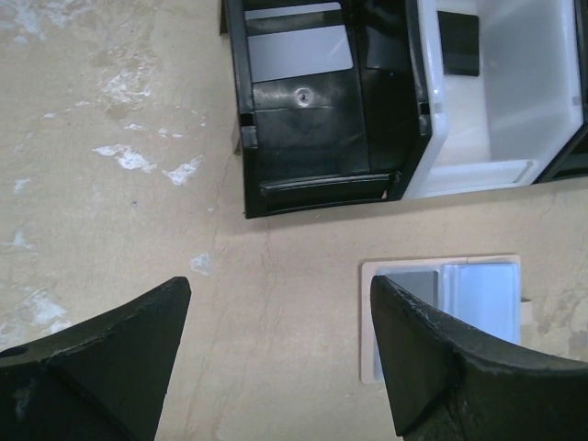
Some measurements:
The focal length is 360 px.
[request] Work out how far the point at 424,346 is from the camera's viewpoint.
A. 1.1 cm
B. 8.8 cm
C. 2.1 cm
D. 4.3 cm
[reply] B.
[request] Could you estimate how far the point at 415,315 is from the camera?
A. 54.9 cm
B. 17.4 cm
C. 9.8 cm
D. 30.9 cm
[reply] C.
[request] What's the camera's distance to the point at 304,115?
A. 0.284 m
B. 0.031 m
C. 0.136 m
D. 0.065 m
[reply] A.
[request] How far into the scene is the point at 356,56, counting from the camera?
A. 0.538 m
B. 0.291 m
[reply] B.
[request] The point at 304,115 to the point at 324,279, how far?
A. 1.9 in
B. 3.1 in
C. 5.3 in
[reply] C.
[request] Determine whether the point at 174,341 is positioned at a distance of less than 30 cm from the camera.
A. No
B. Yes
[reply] B.
